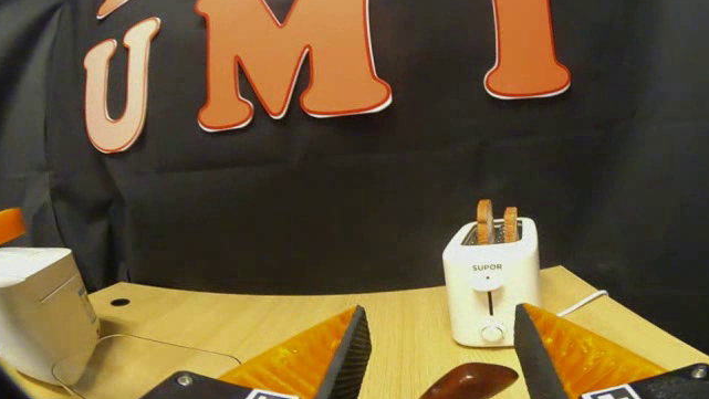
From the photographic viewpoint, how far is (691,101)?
36.4 centimetres

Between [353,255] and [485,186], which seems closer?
[485,186]

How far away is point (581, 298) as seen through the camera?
459 millimetres

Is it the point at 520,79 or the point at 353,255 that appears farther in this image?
the point at 353,255

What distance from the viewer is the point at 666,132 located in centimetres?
42.1

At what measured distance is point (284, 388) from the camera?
9.3 centimetres

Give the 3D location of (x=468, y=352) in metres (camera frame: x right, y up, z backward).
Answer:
(0.135, -0.233, -0.409)

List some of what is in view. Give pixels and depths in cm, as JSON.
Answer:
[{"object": "toaster", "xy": [490, 281], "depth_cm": 38.1}]

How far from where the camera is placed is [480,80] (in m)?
0.510

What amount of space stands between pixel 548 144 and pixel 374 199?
0.318 metres

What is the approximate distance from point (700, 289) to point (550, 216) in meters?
0.355

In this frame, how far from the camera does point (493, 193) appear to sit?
567 mm

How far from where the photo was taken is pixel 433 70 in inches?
20.38

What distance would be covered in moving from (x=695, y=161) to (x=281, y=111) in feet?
2.383

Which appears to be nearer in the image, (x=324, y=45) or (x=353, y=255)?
(x=324, y=45)

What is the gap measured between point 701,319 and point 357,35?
87.5 centimetres

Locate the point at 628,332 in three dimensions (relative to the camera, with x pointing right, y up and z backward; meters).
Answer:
(0.343, -0.223, -0.335)

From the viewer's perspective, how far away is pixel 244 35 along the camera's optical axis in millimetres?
556
